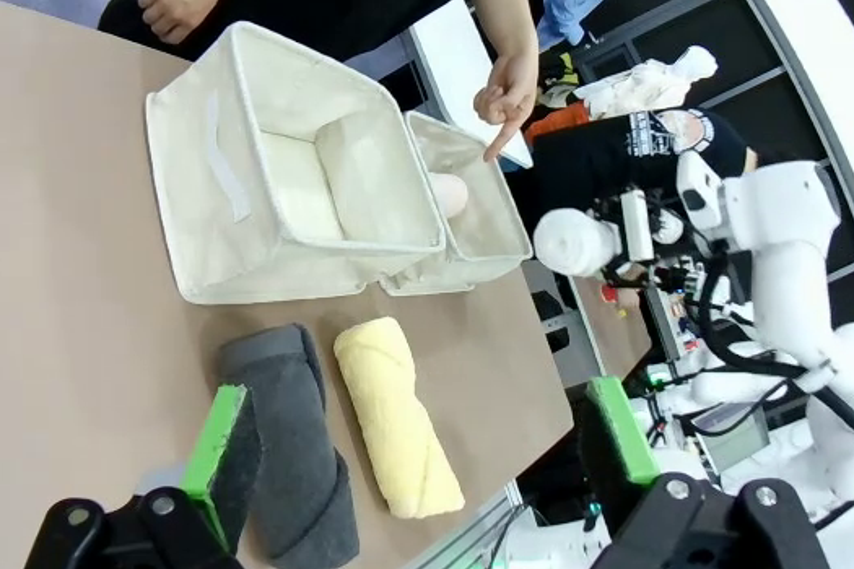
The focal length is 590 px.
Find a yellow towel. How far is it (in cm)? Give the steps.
Location: (418, 483)
Edge pixels: (363, 433), (426, 411)
Span in the image = sqrt((426 - 363)**2 + (433 - 411)**2) = 67 px
Actual span ~ 7.0 cm
Distance = focal length * actual span / span in the image = 590 * 7.0 / 67 = 61.6 cm
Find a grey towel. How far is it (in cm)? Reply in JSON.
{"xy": [303, 512], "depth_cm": 41.8}
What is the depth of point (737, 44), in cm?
435.2
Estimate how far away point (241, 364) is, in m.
0.455
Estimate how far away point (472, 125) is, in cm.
141.2
